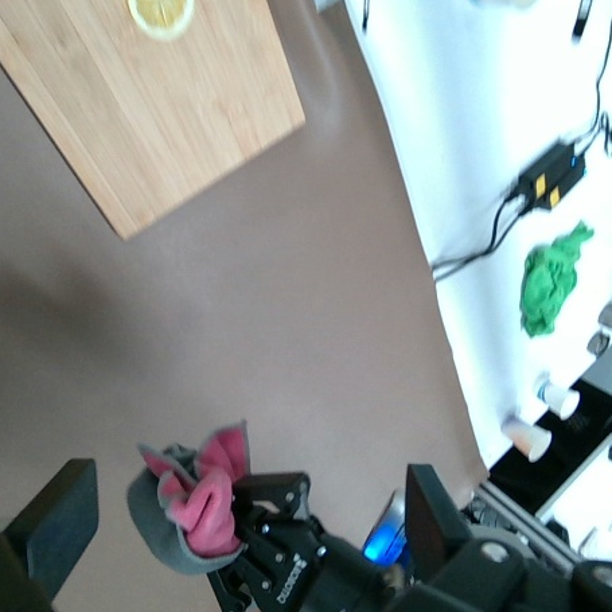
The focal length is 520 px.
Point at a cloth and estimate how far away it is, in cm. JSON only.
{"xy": [552, 276], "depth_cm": 102.7}
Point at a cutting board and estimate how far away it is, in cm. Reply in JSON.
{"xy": [151, 117], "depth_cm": 48.4}
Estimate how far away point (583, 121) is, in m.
0.90
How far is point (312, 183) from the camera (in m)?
0.63
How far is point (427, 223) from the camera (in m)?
0.78
